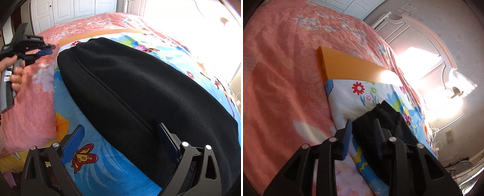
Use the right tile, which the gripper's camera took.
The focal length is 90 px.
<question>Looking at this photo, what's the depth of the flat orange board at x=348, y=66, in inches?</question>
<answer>10.2</answer>
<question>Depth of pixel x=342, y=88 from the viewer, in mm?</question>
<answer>203</answer>
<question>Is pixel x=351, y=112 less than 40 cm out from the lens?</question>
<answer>yes</answer>
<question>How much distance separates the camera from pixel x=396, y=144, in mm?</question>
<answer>67</answer>
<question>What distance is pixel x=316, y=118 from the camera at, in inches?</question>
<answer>5.7</answer>
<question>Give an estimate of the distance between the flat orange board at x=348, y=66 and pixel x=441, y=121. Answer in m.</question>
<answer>1.105</answer>
